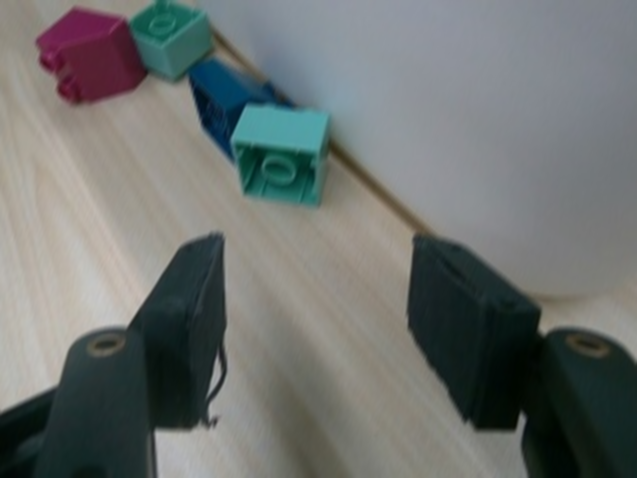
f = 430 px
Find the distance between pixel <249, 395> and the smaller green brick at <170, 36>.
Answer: It comes to 0.164 m.
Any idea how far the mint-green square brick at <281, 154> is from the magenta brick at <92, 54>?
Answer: Around 0.111 m.
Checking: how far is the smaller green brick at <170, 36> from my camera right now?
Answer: Its depth is about 0.196 m.
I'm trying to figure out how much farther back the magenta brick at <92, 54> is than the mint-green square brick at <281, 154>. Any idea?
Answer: It's 0.034 m farther away.
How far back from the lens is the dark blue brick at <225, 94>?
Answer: Around 0.162 m.
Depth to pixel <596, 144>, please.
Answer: About 0.094 m.
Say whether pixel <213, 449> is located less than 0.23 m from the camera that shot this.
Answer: yes
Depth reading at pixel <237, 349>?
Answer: Estimated at 0.140 m.
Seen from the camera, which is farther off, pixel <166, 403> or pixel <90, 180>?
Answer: Pixel <90, 180>, it's more distant.
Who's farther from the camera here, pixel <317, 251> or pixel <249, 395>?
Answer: My answer is pixel <317, 251>.
